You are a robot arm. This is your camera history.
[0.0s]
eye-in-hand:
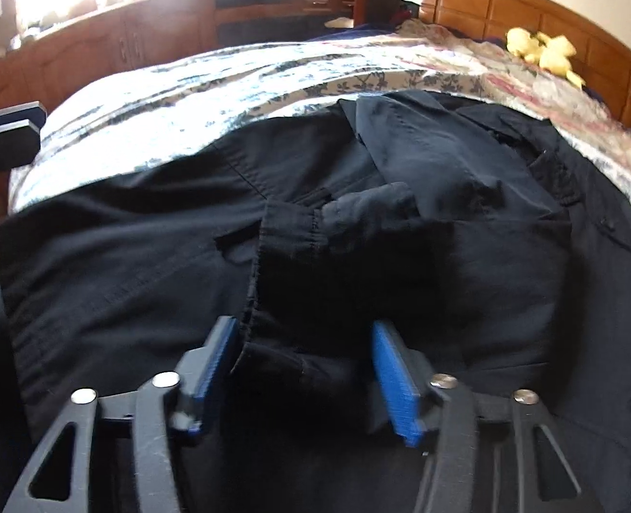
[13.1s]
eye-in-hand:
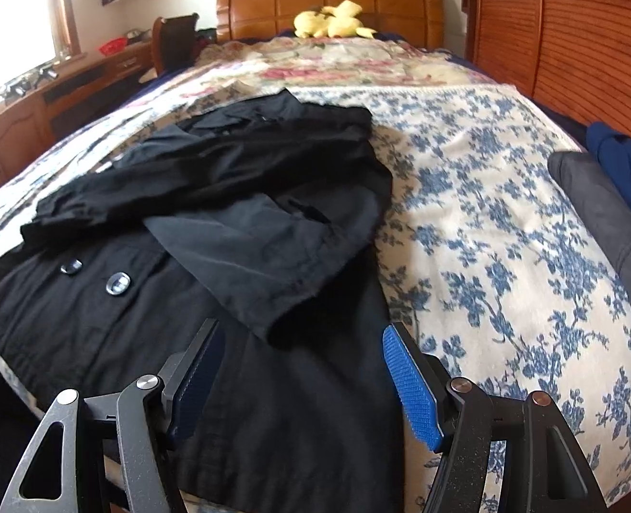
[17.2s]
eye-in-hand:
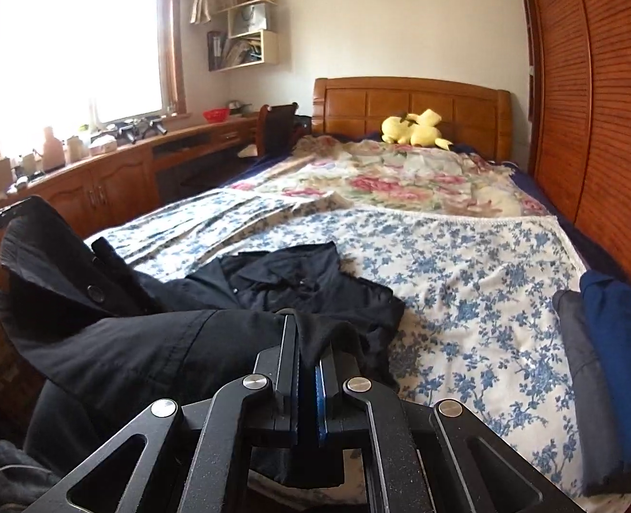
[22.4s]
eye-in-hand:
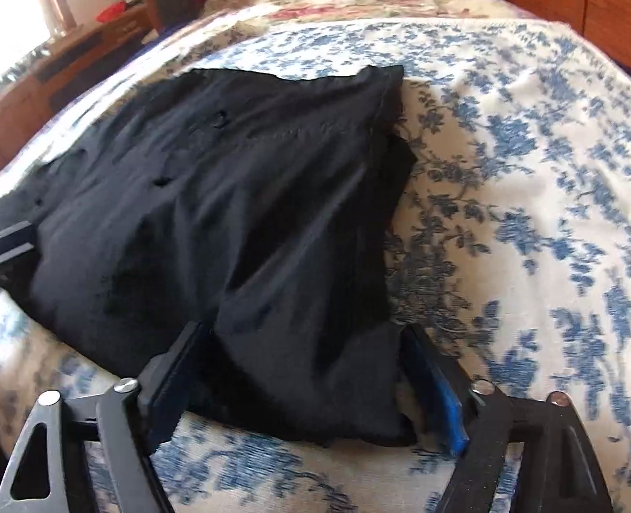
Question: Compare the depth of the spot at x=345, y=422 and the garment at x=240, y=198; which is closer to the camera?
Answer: the spot at x=345, y=422

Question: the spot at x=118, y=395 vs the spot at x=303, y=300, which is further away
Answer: the spot at x=303, y=300

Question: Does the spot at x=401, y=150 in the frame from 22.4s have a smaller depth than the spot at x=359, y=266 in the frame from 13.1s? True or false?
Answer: true

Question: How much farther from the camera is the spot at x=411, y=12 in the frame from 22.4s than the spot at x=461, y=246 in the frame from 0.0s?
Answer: 39.1 cm

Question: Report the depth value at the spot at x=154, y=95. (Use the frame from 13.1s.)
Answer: 88.1 cm

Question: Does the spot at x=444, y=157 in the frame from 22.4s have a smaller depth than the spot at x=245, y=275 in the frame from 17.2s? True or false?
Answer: true

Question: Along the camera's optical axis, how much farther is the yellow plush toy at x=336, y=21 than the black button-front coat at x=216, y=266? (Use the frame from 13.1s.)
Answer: 106.8 cm

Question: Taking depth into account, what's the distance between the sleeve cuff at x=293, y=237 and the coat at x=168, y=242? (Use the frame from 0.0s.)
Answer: 7.6 cm

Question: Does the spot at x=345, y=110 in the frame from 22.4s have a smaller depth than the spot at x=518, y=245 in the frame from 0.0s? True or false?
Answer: false

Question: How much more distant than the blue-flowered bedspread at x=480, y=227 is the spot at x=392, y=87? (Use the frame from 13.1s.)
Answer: 37.6 cm

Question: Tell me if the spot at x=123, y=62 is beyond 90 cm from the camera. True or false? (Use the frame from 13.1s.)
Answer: true

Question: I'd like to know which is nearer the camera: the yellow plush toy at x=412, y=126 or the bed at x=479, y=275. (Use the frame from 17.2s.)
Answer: the bed

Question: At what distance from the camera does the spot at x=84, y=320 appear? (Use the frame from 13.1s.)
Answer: 19.1 cm

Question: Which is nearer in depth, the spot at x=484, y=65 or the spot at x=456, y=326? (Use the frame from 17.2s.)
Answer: the spot at x=456, y=326

